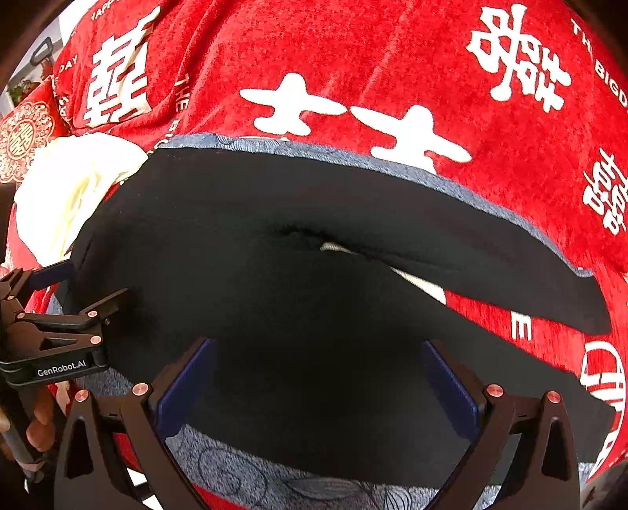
Input: So how far away from us is the pants at [274, 297] in this picture? Use centimetres. Reply in plain English.
Output: The camera is 16.3 cm from the pants at [274, 297].
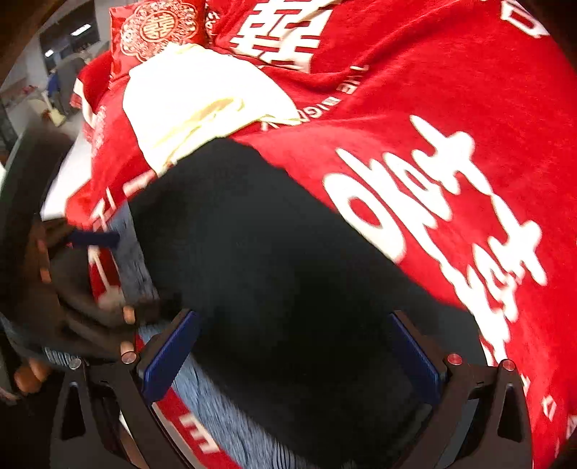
Input: So how far away from us is the spot at pixel [453, 240] in this picture? Use centimetres. Reply in plain English.
Output: The camera is 23.1 cm from the spot at pixel [453, 240].
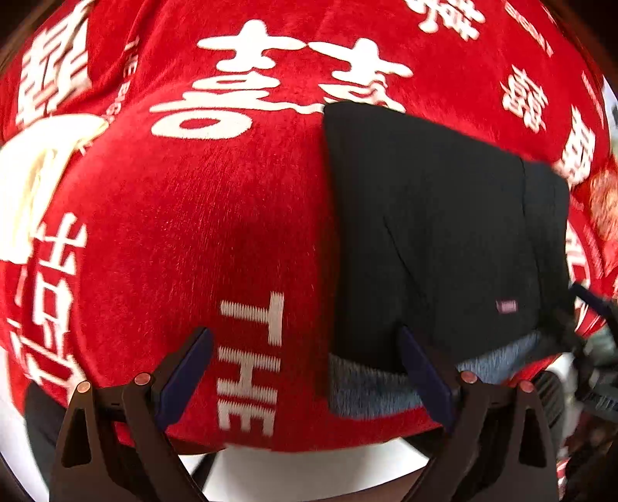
Input: So how far away from us is the spot at pixel [192, 300] in this picture? Use centimetres. Reply in plain English.
Output: The camera is 14.0 cm from the spot at pixel [192, 300].
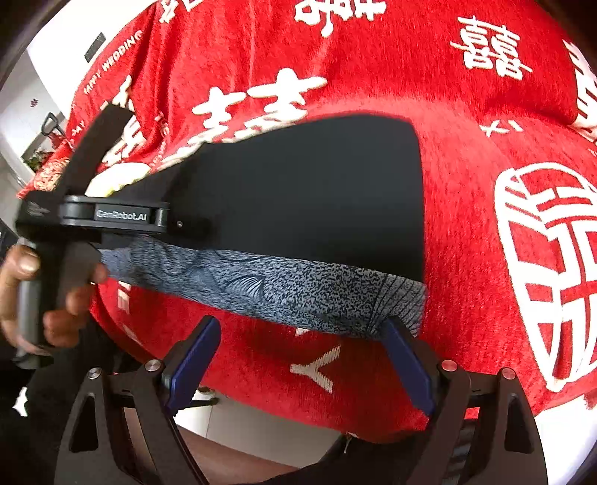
Input: So how far away from us is the spot at pixel [158, 269] in this picture? Use centimetres. Reply in plain English.
Output: The camera is 18.4 cm from the spot at pixel [158, 269].
